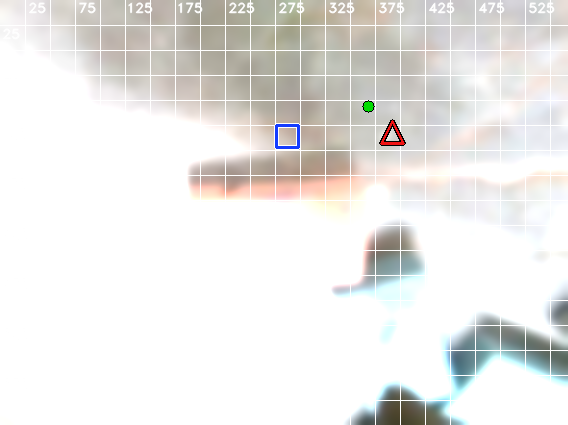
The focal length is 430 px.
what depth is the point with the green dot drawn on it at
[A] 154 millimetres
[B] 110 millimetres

B

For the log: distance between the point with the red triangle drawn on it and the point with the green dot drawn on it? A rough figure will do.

9 millimetres

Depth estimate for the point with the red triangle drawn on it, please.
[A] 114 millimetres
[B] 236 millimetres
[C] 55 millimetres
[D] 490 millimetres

A

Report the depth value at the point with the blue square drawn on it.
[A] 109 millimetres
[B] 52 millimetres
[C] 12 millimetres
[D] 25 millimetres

A

